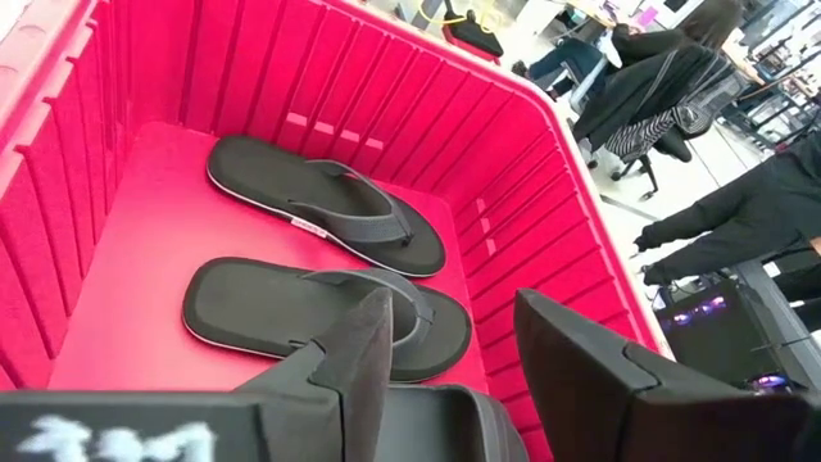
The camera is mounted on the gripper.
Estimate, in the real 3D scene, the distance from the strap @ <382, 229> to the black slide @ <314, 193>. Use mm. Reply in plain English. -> Taking depth into account, the strap @ <382, 229> and the black slide @ <314, 193> are 92 mm apart.
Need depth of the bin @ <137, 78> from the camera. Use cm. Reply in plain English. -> The bin @ <137, 78> is at a depth of 38.1 cm.
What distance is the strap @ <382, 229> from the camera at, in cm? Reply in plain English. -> The z-distance from the camera to the strap @ <382, 229> is 44.6 cm.
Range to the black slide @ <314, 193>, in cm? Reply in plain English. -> In this image, the depth of the black slide @ <314, 193> is roughly 47.0 cm.
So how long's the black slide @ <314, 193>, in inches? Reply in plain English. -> The object referred to as the black slide @ <314, 193> is roughly 11.4 in long.
